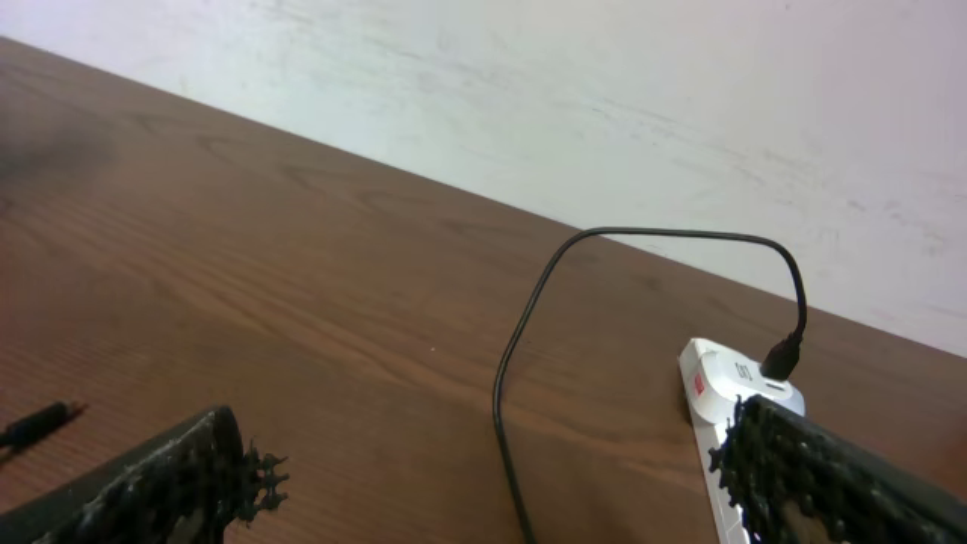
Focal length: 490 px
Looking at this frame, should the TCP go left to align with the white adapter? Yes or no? No.
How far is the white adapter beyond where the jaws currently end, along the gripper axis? Approx. 19.7 cm.
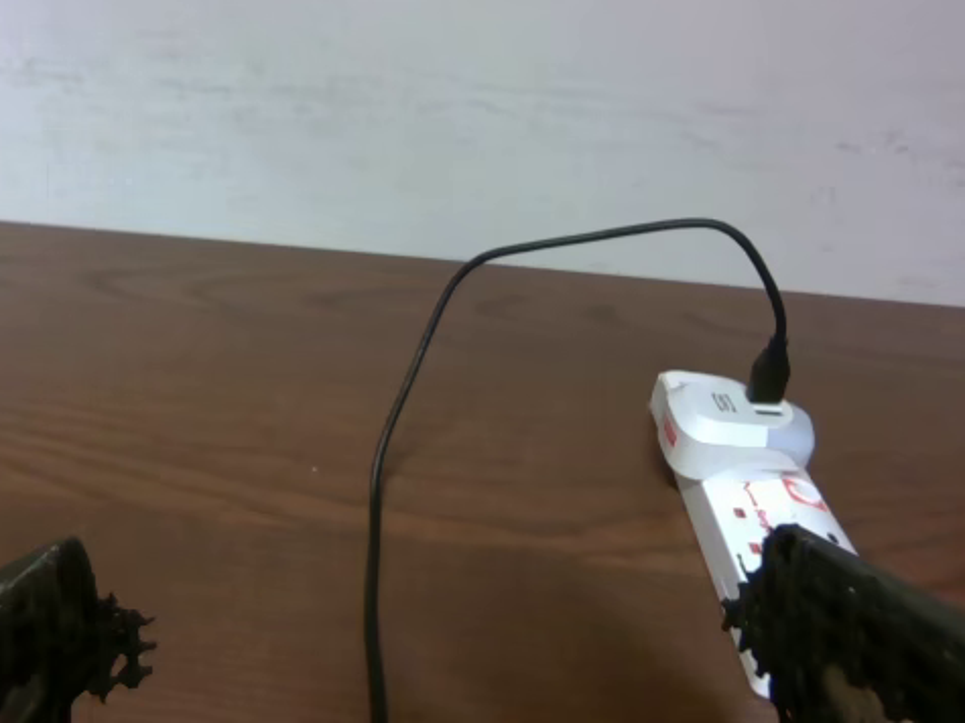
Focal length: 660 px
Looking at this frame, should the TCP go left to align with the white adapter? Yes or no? No.
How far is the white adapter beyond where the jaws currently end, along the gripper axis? Approx. 20.0 cm.
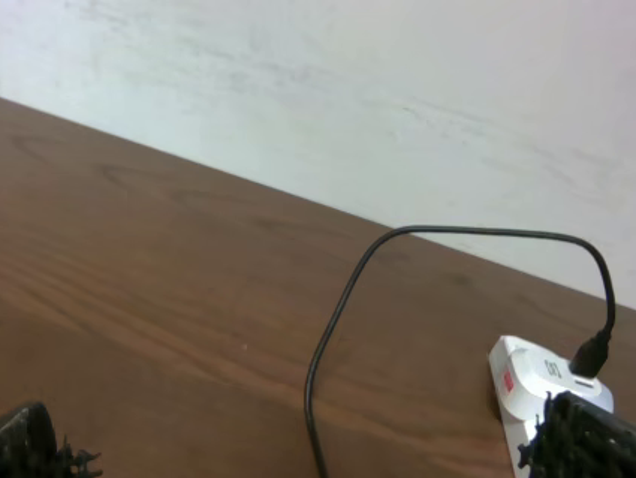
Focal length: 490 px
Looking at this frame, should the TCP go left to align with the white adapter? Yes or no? No.
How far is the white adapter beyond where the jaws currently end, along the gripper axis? Approx. 19.7 cm.
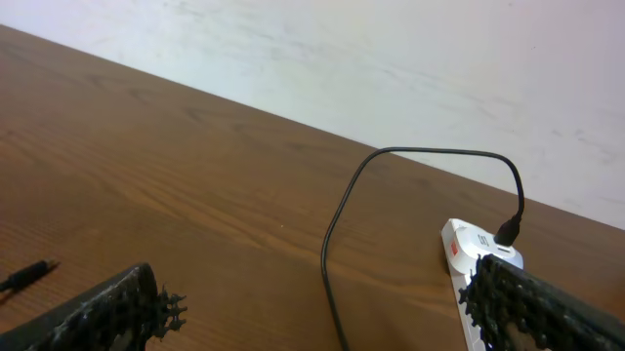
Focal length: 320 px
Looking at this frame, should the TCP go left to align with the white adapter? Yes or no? No.
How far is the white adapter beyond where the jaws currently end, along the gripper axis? Approx. 19.8 cm.
